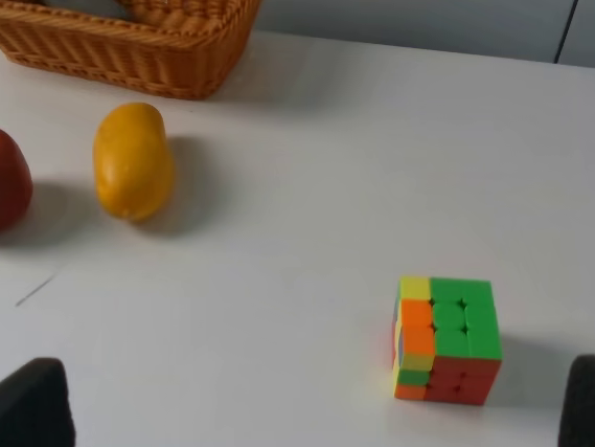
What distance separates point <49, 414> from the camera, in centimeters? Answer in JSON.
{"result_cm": 11.5}
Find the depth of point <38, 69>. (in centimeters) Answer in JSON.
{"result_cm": 58.1}
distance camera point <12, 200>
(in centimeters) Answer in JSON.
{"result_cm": 43.9}
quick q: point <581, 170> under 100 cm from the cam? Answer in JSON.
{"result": true}
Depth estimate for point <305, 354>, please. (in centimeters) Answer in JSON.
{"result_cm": 40.2}
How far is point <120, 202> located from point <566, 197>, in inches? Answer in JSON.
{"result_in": 13.0}
